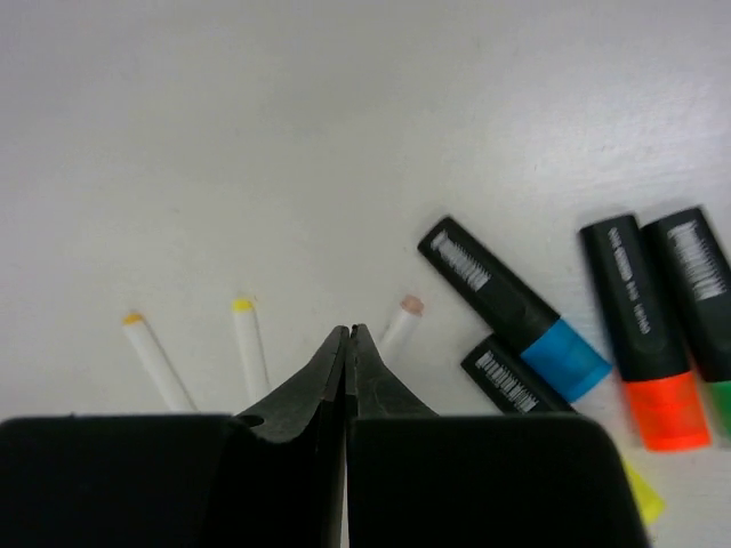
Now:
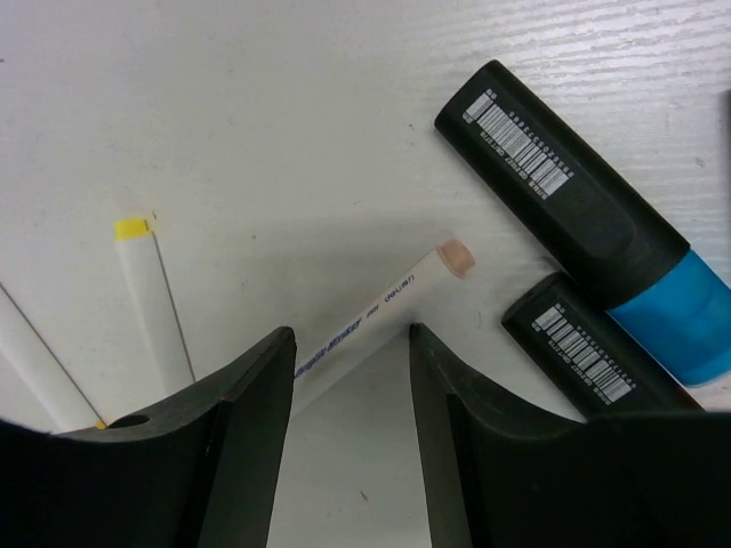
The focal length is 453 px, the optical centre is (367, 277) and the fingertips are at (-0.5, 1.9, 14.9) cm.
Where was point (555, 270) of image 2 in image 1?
[491, 332]
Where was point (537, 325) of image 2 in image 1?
[478, 364]
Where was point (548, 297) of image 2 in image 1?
[485, 347]
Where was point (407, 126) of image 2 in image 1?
[402, 248]
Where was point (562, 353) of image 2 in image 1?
[494, 381]
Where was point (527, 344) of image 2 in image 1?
[475, 377]
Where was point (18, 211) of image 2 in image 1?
[174, 293]
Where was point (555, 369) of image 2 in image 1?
[492, 392]
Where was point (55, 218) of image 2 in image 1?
[195, 298]
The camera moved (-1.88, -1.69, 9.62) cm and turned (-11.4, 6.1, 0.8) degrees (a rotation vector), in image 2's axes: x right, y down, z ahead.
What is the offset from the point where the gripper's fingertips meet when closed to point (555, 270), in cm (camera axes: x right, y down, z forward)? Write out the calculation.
Same point in image 1: (491, 332)
Lens distortion: small
Without the rotation = (491, 332) rotated by (11.4, -6.1, -0.8) degrees = (440, 240)
Disparity in x = 440 − 555 = -115 px
Pixels from centre = 440 − 367 = 73 px
Depth = (focal length × move right − pixels from centre × move ahead) ÷ disparity = (453 × (-1.88) − 73 × 9.62) ÷ (-115) = (-851.64 − 702.26) ÷ (-115) = -1553.9 ÷ (-115) = 13.5 cm
Right of the camera = (x − centre x) × depth ÷ focal length = (555 − 367) × 13.5 ÷ 453 = 5.6 cm
Down from the camera = (y − centre y) × depth ÷ focal length = (270 − 277) × 13.5 ÷ 453 = -0.2 cm
From the fingertips = (right, down, depth) − fingertips = (5.6, -0.2, 13.5) − (-0.5, 1.9, 14.9) = (6.1, -2.1, -1.4) cm
Would closing now pinch that exact spot? no
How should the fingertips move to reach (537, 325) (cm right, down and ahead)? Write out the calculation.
Same point in image 1: (478, 364)
Lens distortion: small
Without the rotation = (478, 364) rotated by (11.4, -6.1, -0.8) degrees = (427, 271)
Disparity in x = 427 − 537 = -110 px
Pixels from centre = 427 − 367 = 60 px
Depth = (focal length × move right − pixels from centre × move ahead) ÷ disparity = (453 × (-1.88) − 60 × 9.62) ÷ (-110) = (-851.64 − 577.2) ÷ (-110) = -1428.84 ÷ (-110) = 13.0 cm
Right of the camera = (x − centre x) × depth ÷ focal length = (537 − 367) × 13.0 ÷ 453 = 4.9 cm
Down from the camera = (y − centre y) × depth ÷ focal length = (325 − 277) × 13.0 ÷ 453 = 1.4 cm
From the fingertips = (right, down, depth) − fingertips = (4.9, 1.4, 13.0) − (-0.5, 1.9, 14.9) = (5.4, -0.5, -1.9) cm
Would closing now pinch that exact spot? no
